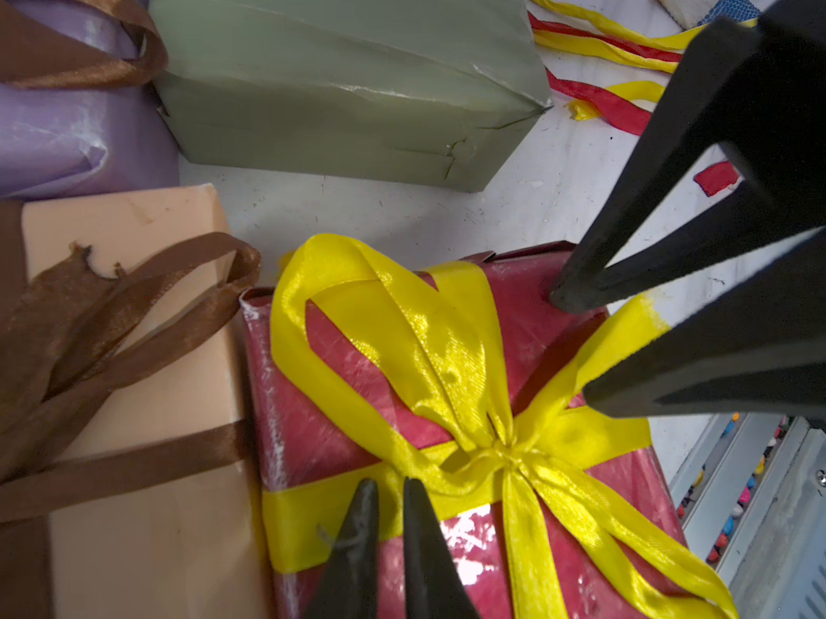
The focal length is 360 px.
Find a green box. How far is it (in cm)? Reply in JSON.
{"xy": [389, 83], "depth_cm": 15.0}
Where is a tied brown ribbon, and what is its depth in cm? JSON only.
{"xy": [34, 367], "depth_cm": 9.6}
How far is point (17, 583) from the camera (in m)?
0.090
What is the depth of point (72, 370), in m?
0.099
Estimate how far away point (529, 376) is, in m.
0.125
